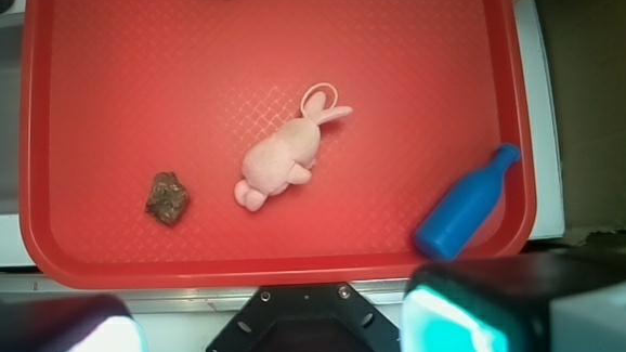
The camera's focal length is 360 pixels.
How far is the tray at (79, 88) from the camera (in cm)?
29.1
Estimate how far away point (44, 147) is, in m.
0.280
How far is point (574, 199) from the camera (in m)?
0.289
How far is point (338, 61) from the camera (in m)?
0.294
